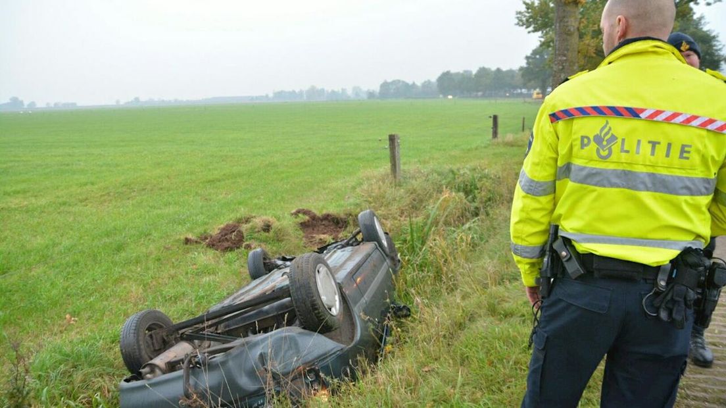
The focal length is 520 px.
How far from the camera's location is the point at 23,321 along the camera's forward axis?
16.6 feet

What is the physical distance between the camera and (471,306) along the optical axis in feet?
14.2

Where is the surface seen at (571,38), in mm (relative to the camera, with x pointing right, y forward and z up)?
(3690, 9133, 2923)

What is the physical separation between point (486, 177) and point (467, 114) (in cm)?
4790

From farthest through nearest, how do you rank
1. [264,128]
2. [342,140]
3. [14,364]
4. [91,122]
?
[91,122]
[264,128]
[342,140]
[14,364]

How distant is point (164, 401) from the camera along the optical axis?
9.73 feet

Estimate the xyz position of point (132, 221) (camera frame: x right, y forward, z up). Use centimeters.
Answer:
(-399, 895, -30)

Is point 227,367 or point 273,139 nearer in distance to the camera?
point 227,367

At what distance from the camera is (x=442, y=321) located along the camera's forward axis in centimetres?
403

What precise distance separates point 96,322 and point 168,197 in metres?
6.60

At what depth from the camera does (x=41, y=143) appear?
98.8 ft

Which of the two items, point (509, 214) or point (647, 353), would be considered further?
point (509, 214)

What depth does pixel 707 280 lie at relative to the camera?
1.98 metres

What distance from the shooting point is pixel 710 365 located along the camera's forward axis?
10.4ft

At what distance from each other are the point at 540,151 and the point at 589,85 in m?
0.29

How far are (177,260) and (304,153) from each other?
1402cm

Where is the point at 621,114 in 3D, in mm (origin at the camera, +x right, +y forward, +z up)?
(918, 1834, 319)

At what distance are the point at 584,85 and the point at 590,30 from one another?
18.0 meters

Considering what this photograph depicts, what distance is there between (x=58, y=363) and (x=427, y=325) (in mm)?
2850

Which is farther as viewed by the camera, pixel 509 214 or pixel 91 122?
pixel 91 122

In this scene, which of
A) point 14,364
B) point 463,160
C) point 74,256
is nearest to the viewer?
point 14,364

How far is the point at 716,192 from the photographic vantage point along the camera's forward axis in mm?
2041

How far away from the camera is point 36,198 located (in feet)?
39.1
